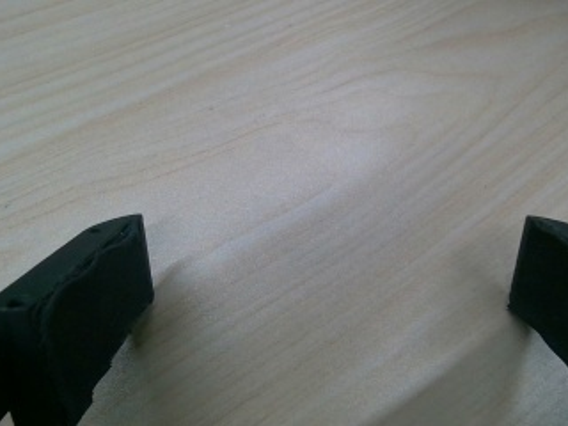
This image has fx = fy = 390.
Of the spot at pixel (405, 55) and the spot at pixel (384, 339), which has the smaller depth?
spot at pixel (384, 339)
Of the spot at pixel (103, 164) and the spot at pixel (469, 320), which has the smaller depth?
spot at pixel (469, 320)
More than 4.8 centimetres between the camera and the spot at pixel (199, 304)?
yes
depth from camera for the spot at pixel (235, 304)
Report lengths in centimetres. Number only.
9.7
